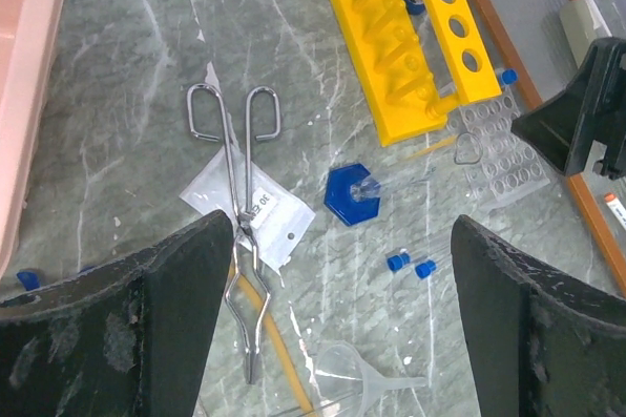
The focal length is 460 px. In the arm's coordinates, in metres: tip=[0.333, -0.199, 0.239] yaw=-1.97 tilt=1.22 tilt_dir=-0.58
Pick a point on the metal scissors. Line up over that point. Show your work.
Metal scissors: pixel (246, 227)
Where the gripper would land: (222, 266)
Gap right in the picture ~ 0.014 m
Gap up in the picture ~ 0.030 m
Picture right, in the arm's axes = (cos(yaw), sin(yaw)) = (cos(-1.97), sin(-1.97)) = (-0.389, -0.921)
Picture up, in the arm's axes = (-sin(yaw), cos(yaw)) = (0.921, -0.389)
Move = gap right * picture right + gap up * picture up = 0.014 * (-0.389, -0.921) + 0.030 * (0.921, -0.389) = (0.022, -0.025) m
New position = tip + move = (0.333, -0.199) + (0.022, -0.025) = (0.355, -0.224) m
Length of the move = sqrt(0.022**2 + (-0.025)**2) = 0.033 m
Lined up already (within 0.02 m)? 0.033 >= 0.02, so no
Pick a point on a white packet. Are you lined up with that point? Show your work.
White packet: pixel (280, 220)
Where the gripper would land: (222, 266)
Gap right in the picture ~ 0.043 m
Gap up in the picture ~ 0.039 m
Picture right, in the arm's axes = (cos(yaw), sin(yaw)) = (cos(-1.97), sin(-1.97)) = (-0.389, -0.921)
Picture up, in the arm's axes = (-sin(yaw), cos(yaw)) = (0.921, -0.389)
Move = gap right * picture right + gap up * picture up = 0.043 * (-0.389, -0.921) + 0.039 * (0.921, -0.389) = (0.019, -0.055) m
New position = tip + move = (0.333, -0.199) + (0.019, -0.055) = (0.352, -0.254) m
Length of the move = sqrt(0.019**2 + (-0.055)**2) = 0.058 m
Lined up (within 0.02 m)? 0.058 >= 0.02, so no
